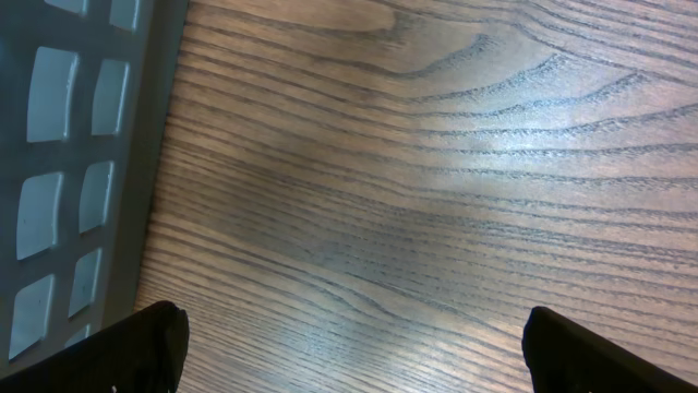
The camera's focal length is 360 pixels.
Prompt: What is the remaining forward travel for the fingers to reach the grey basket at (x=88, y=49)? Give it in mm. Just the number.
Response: 42

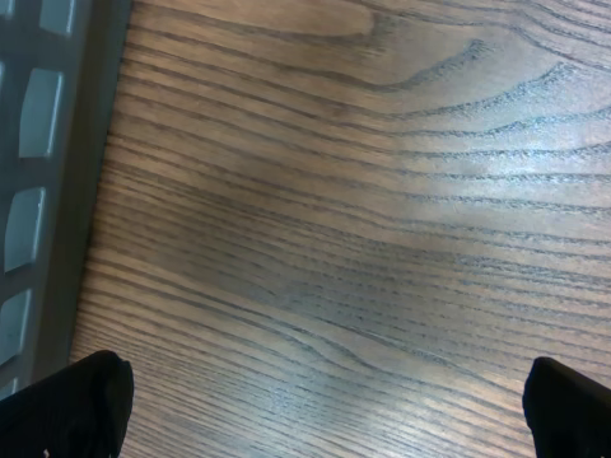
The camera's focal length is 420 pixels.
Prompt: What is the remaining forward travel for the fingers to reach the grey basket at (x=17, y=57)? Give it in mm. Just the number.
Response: 45

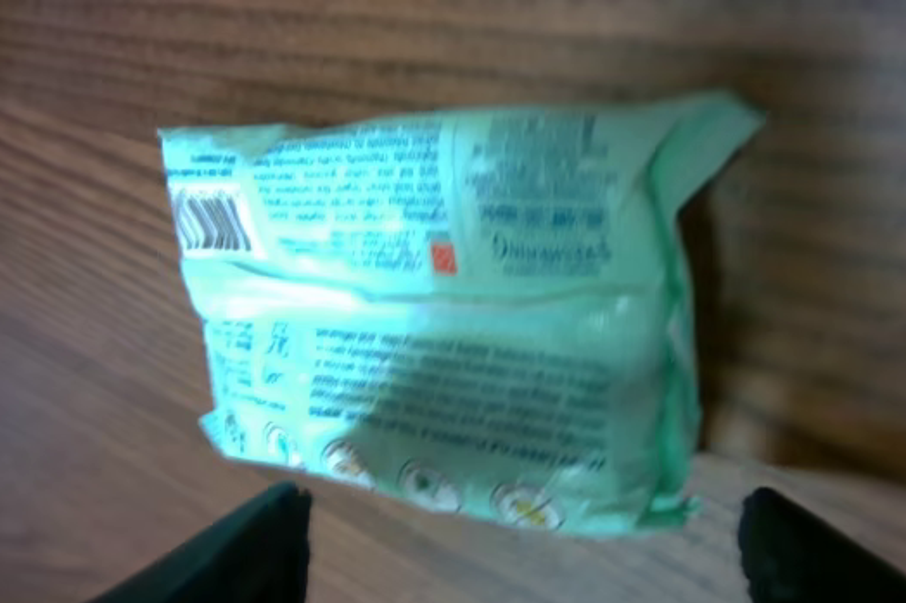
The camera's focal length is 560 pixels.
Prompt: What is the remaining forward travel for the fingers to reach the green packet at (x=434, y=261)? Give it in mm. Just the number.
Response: 17

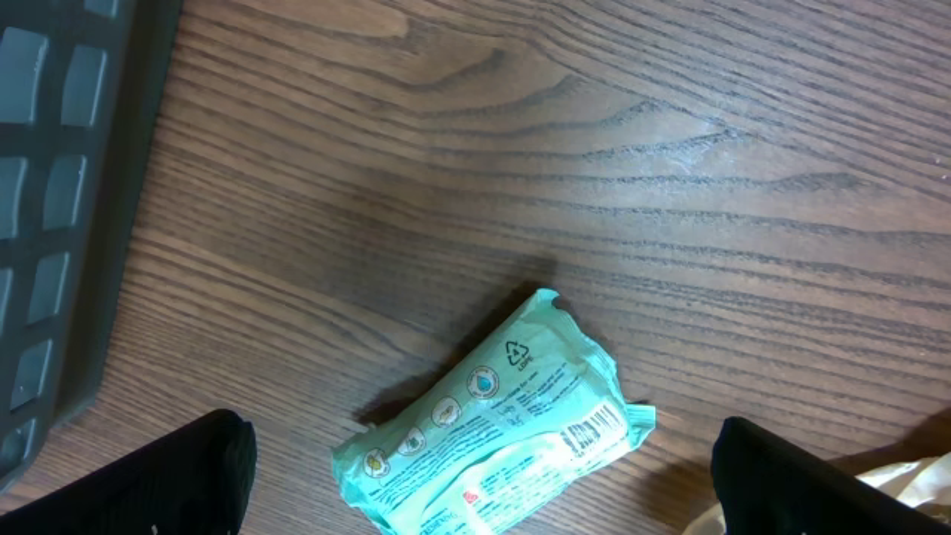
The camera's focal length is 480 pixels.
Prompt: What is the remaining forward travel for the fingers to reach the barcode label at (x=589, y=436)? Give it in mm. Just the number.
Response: 76

